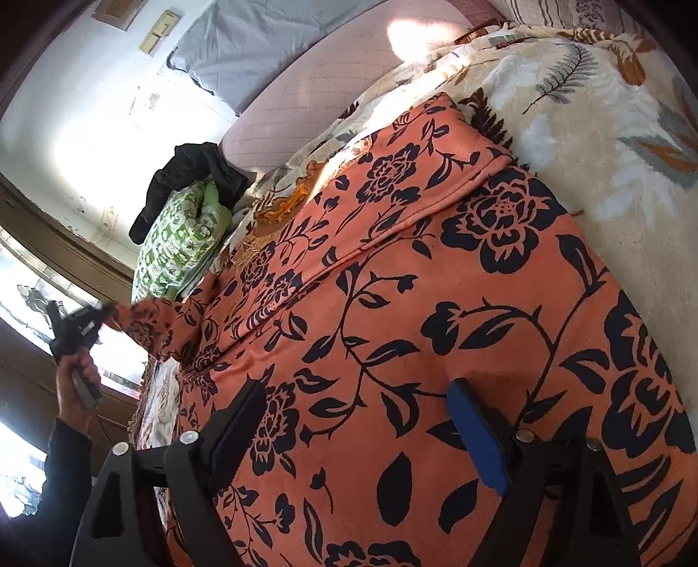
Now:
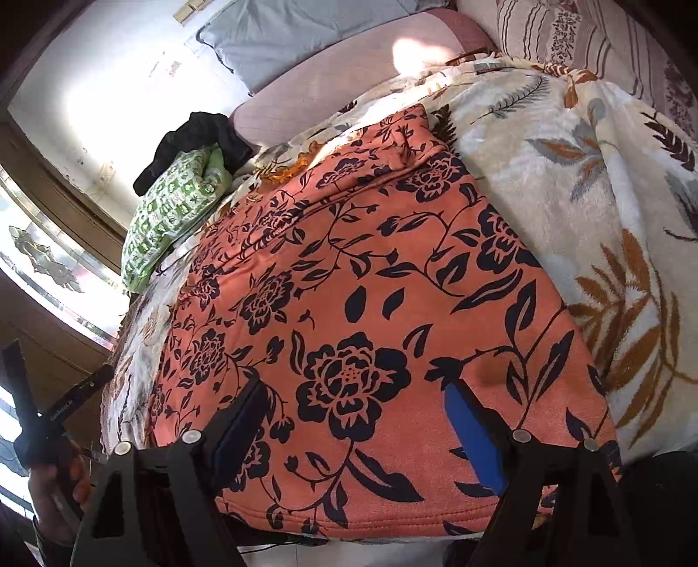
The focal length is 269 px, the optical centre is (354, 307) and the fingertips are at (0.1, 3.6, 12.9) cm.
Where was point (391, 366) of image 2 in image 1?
out of view
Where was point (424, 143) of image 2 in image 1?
[476, 152]
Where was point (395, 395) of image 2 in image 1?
out of view
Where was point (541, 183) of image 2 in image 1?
[681, 235]
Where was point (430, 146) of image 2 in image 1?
[488, 157]
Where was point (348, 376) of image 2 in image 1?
out of view
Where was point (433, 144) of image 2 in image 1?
[492, 154]
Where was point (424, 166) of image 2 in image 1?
[480, 192]
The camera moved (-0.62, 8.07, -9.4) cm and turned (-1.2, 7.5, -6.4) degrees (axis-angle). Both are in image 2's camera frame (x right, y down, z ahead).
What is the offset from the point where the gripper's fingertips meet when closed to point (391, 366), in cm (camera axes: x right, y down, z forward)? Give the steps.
Match in image 1: out of view, so can't triangulate
Estimated depth ≈ 15.3 cm
Right of the camera = (x - centre x) * depth / focal length = (391 - 354) * 15.3 / 269 = 2.1 cm
Down from the camera = (y - centre y) * depth / focal length = (366 - 307) * 15.3 / 269 = 3.4 cm
From the fingertips = (right, down, depth) - fingertips = (2.1, 3.4, 15.3) - (0.1, 3.6, 12.9) = (2.0, -0.2, 2.4) cm
Between the fingers? no
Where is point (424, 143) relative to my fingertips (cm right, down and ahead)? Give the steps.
Match in image 1: (476, 152)
Lens distortion: too large to triangulate
Estimated depth ≈ 24.5 cm
Right of the camera ≈ 7.6 cm
Down from the camera ≈ -17.8 cm
From the fingertips = (right, down, depth) - fingertips = (7.6, -17.8, 24.5) - (0.1, 3.6, 12.9) = (7.5, -21.4, 11.6) cm
Between the fingers? no
